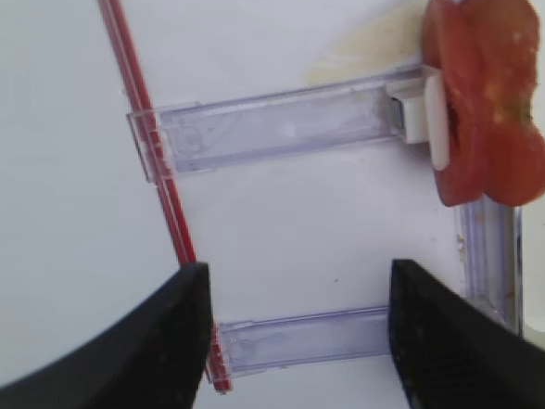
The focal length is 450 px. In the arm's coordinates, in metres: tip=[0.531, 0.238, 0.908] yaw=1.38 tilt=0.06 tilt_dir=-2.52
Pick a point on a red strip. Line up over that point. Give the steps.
Red strip: at (114, 18)
Going straight down, the gripper lands at: (307, 159)
Error right in the picture ≈ -0.097 m
Error up in the picture ≈ 0.072 m
Picture right, in the arm's axes = (cos(yaw), sin(yaw)) = (cos(1.38), sin(1.38)) = (0.190, 0.982)
Picture up, in the arm's axes = (-sin(yaw), cos(yaw)) = (-0.982, 0.190)
Move = error right × picture right + error up × picture up = -0.097 × (0.190, 0.982) + 0.072 × (-0.982, 0.190) = (-0.089, -0.082) m
Target = tip + move = (0.531, 0.238) + (-0.089, -0.082) = (0.442, 0.156) m
Length of the move = √((-0.089)² + (-0.082)²) = 0.121 m
Lined up already (within 0.02 m)? 0.121 ≥ 0.02, so no
